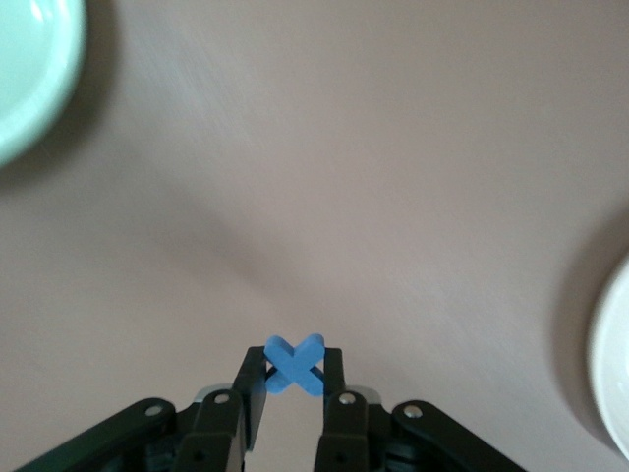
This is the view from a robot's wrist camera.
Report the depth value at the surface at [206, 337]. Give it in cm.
25.1 centimetres
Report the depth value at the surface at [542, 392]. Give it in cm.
25.8 centimetres
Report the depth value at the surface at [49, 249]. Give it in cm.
24.5 centimetres
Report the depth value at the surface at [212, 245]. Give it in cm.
24.7 centimetres
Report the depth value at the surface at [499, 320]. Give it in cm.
25.3 centimetres
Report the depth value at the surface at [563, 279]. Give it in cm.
25.2 centimetres
